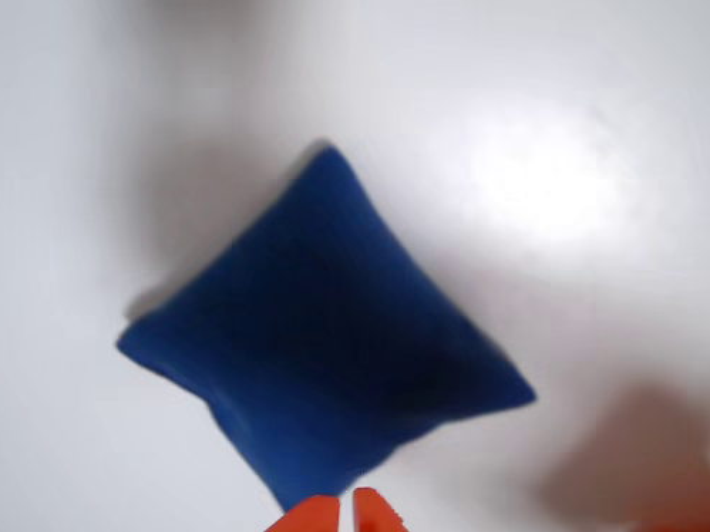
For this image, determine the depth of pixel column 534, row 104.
0.127 m
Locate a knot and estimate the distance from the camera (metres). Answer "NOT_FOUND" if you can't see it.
NOT_FOUND
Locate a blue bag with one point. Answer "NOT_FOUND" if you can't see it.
column 325, row 333
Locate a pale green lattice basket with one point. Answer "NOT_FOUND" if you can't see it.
NOT_FOUND
